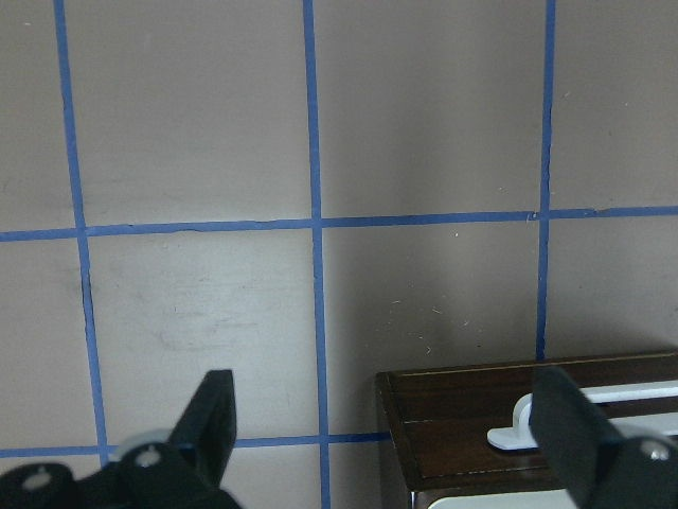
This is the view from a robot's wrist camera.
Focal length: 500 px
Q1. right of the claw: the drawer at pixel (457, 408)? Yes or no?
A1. Yes

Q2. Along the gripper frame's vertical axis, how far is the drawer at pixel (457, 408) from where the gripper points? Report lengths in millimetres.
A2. 162 mm down

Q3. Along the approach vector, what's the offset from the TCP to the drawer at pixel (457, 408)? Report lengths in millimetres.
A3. 268 mm

